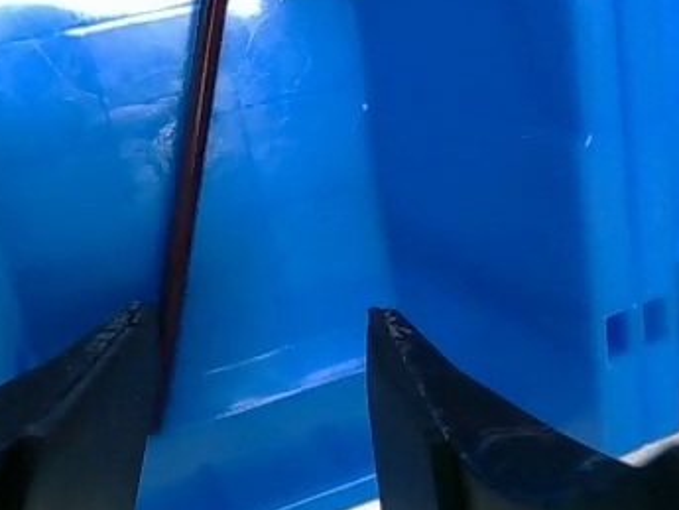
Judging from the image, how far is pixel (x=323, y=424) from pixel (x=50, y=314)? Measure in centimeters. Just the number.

9.6

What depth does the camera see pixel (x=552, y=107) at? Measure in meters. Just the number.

0.170

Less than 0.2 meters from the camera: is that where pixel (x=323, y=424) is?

No

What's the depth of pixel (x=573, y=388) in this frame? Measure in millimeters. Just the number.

195

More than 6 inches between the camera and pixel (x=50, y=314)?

Yes

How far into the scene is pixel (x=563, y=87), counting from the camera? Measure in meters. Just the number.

0.165

